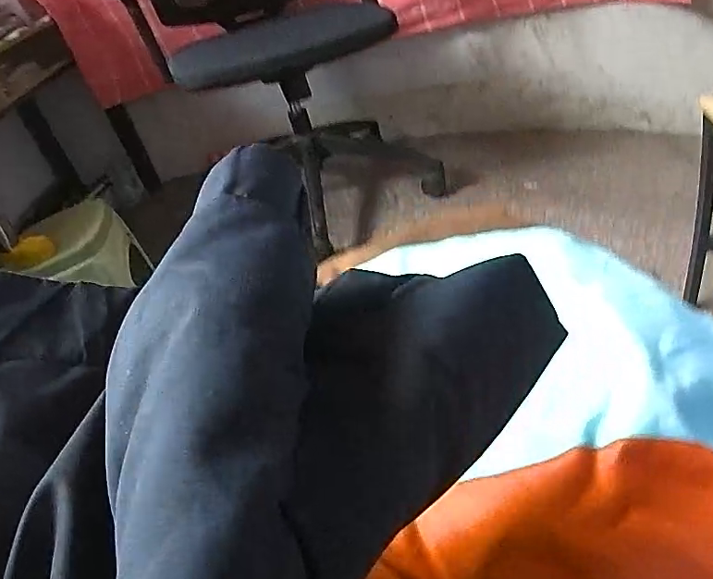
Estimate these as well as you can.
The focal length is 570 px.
the point at [657, 252] camera distance: 1.16 m
dist the point at [605, 184] to the point at [492, 481]: 1.33 m
greater camera distance (the point at [406, 253], the point at [611, 509]): the point at [406, 253]
depth order the point at [605, 184] vs the point at [69, 193] - farther: the point at [69, 193]
point-to-point distance the point at [611, 509]–the point at [657, 252]: 1.10 m
the point at [492, 481] range from camera: 0.27 m
the point at [216, 457] depth (from camera): 0.08 m
straight-line distance the point at [216, 457] to the point at [406, 253]: 0.33 m
